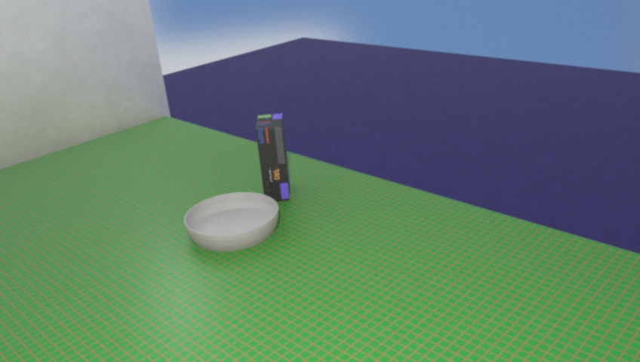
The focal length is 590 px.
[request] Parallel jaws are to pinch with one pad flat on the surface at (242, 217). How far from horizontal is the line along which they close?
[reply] roughly 90°
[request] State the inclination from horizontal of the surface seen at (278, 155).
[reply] roughly 90°
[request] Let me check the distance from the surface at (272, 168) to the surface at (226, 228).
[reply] roughly 123 mm
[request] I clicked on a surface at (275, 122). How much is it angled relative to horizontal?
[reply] roughly 0°
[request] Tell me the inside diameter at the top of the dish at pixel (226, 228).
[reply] roughly 133 mm
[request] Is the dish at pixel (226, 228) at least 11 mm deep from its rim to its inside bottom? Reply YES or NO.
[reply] YES
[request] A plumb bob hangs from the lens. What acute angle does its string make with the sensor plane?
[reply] roughly 24°
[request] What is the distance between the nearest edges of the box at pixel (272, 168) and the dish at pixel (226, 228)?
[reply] roughly 25 mm
